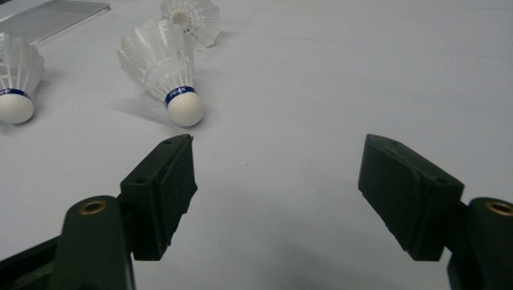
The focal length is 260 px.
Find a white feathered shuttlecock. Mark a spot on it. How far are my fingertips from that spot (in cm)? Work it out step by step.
Where the fingertips would meet: pixel (276, 160), depth ≈ 11.2 cm
White feathered shuttlecock: pixel (155, 53), depth ≈ 19.2 cm
Ahead = object depth - fingertip depth = 19.2 - 11.2 = 8.0 cm
Right of the fingertips ≈ -8.2 cm
Down from the fingertips ≈ -7.3 cm
Distance = sqrt(ahead^2 + right^2 + down^2) = sqrt(8.0^2 + (-8.2)^2 + (-7.3)^2) = 13.6 cm
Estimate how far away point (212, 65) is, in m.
0.256
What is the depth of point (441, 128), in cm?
17.2
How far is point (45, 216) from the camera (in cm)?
15.4
